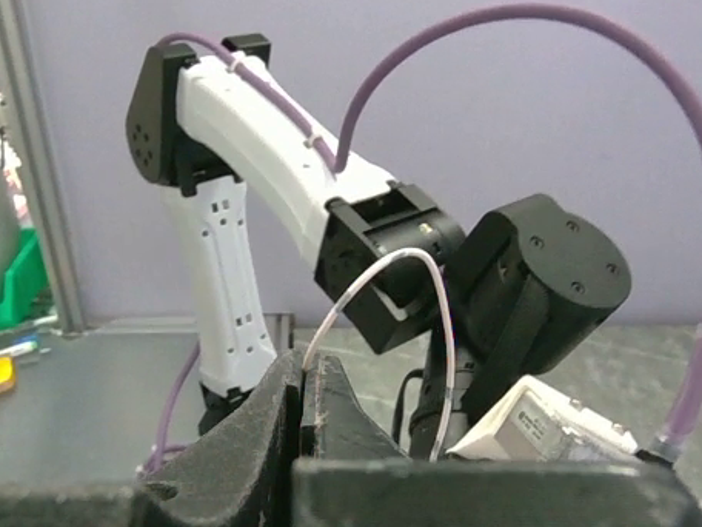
(1) Let me know the depth of the spot at column 128, row 345. Reply in plain English.
Solution: I'd estimate 88.7 cm.
(2) Report the depth value at the spot at column 481, row 191. Reply in plain English.
Solution: Somewhere near 87.7 cm.
(3) Could you figure out which of the spot at column 171, row 79 and the spot at column 33, row 59 is farther away? Reply in plain English.
Solution: The spot at column 33, row 59, it's more distant.
(4) Order the spot at column 322, row 88 and the spot at column 333, row 386 by distance to the camera: which is closest? Reply in plain English.
Solution: The spot at column 333, row 386 is closer.
